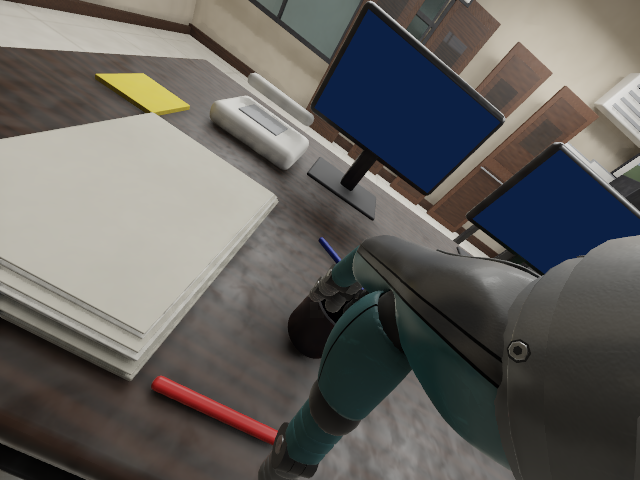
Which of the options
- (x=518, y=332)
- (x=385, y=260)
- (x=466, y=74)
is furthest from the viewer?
(x=466, y=74)

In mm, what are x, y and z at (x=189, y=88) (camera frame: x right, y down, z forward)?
(-379, -440, 733)

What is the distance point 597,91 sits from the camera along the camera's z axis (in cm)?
288.7

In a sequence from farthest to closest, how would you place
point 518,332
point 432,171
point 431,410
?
point 432,171 → point 431,410 → point 518,332

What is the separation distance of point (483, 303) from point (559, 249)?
1.160 metres

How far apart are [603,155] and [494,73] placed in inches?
73.30

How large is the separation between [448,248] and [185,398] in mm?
1040

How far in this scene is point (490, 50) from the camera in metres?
2.893

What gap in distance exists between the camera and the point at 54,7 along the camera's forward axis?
1990 millimetres

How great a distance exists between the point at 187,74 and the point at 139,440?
3.043 ft

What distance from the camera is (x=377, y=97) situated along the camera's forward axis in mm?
673

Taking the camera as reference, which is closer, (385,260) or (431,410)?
(385,260)

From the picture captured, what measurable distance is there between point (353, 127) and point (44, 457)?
79.0 cm

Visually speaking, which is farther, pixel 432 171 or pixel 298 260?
pixel 432 171

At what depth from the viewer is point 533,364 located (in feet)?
0.138

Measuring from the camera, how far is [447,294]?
66 millimetres

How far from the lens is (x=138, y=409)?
0.797 ft

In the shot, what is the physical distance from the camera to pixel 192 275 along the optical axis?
1.073 ft

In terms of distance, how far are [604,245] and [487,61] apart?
4.051 metres

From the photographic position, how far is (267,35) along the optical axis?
3270 millimetres

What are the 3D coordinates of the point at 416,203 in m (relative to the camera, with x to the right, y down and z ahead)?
(1.459, -0.552, 3.817)

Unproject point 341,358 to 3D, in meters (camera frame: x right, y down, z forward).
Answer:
(0.008, 0.042, 0.088)
